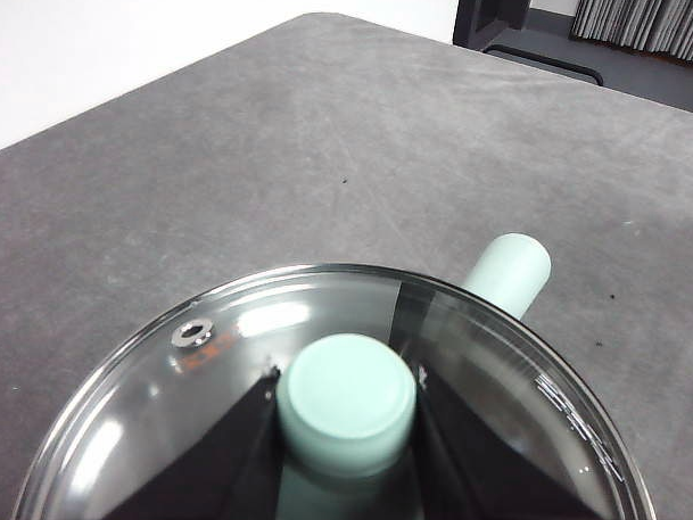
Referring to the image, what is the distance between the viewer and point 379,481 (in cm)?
10.2

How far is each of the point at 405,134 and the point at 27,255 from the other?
0.364m

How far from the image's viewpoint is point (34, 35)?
18.56 inches

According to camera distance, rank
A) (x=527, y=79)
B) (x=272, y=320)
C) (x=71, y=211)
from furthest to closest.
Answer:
1. (x=527, y=79)
2. (x=71, y=211)
3. (x=272, y=320)

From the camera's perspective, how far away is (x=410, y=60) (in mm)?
685

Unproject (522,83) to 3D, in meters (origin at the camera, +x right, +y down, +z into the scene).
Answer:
(0.222, -0.223, 0.653)

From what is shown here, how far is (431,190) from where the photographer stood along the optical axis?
47.8 cm

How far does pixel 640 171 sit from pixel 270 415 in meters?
0.535

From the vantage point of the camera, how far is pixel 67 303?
35.8 cm

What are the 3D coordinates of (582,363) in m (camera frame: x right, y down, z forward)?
(0.157, 0.069, 0.346)

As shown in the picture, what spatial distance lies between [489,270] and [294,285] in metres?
0.107

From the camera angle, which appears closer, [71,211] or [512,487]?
[512,487]

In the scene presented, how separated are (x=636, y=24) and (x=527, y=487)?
125.33 inches

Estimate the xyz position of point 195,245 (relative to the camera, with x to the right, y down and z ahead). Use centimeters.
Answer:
(-11.9, -1.2, 40.8)

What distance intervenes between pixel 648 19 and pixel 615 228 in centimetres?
275.2

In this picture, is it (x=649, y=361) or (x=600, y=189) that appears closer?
(x=649, y=361)

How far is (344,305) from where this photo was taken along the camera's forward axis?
6.64 inches

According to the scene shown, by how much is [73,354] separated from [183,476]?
293mm

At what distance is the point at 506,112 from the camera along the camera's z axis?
1.951ft

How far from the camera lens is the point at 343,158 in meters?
0.510

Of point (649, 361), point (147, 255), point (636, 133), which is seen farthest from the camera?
point (636, 133)

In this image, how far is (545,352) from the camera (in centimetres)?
15.2

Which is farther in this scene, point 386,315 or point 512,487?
point 386,315
